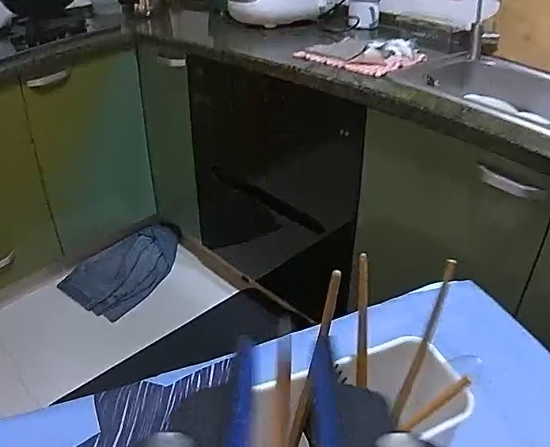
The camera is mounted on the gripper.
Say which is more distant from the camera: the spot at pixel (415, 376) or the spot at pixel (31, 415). spot at pixel (31, 415)
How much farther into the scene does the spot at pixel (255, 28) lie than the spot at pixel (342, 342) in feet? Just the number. 2.9
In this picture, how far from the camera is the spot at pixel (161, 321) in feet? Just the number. 5.0
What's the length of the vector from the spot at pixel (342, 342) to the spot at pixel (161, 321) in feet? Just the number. 3.8
